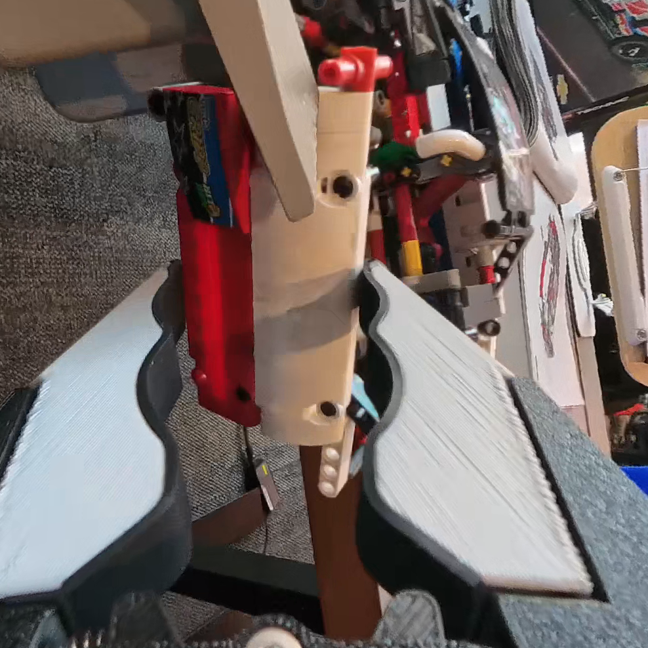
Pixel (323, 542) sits 241 mm from the camera.
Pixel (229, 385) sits 143 mm from the camera.
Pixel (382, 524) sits 72 mm from the camera.
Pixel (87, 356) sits 95 mm from the camera.
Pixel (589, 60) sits 740 mm from the camera.
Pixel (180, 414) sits 1009 mm from the camera.
